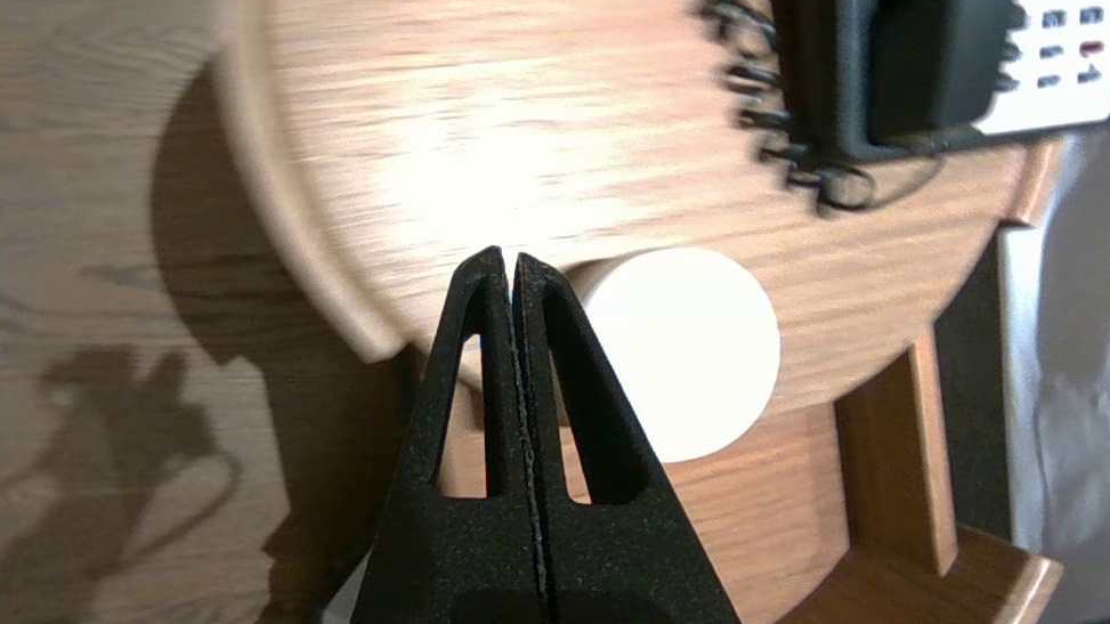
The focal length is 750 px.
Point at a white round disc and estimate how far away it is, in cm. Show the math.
Pixel: (678, 305)
Opposite edges: (651, 252), (741, 434)
Span in pixels = √((741 - 651)² + (434 - 252)²) = 203 px
Real span ≈ 7.7 cm
Depth = focal length · real span / span in pixels = 750 · 7.7 / 203 = 28.4 cm
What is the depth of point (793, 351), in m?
0.335
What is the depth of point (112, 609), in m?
0.841
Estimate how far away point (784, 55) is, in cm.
32.8
